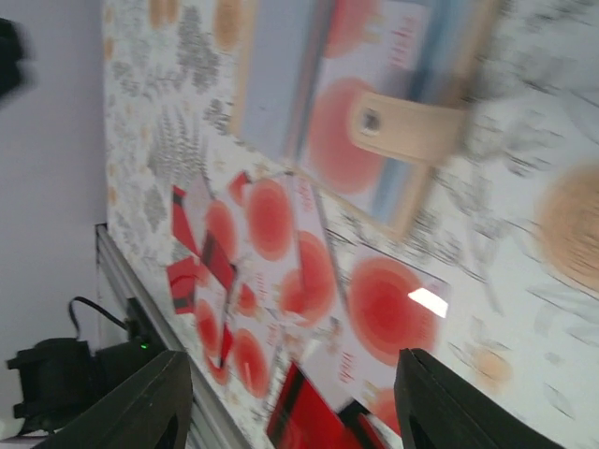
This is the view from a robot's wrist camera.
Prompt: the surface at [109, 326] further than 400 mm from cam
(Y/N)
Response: Y.

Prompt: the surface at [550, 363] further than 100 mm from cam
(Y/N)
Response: Y.

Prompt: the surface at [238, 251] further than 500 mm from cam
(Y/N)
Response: N.

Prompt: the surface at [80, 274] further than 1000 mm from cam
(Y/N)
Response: N.

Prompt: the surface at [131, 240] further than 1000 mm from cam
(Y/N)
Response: N.

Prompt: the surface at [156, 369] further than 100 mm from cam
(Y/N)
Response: N.

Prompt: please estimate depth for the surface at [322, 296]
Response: Approx. 232 mm.

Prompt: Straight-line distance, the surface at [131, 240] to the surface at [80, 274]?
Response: Approx. 254 mm.

